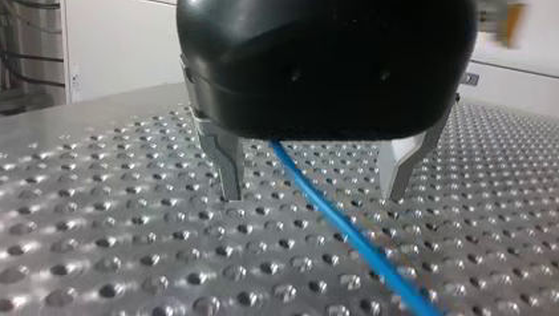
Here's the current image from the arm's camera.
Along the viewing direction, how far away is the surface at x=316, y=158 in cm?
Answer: 27.6 cm
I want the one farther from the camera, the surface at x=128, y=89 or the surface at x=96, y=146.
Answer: The surface at x=128, y=89
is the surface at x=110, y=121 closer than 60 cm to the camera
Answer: Yes
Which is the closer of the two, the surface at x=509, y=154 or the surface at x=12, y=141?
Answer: The surface at x=12, y=141
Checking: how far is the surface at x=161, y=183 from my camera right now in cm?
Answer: 20.6 cm
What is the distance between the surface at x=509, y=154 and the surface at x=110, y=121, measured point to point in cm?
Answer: 33.4 cm
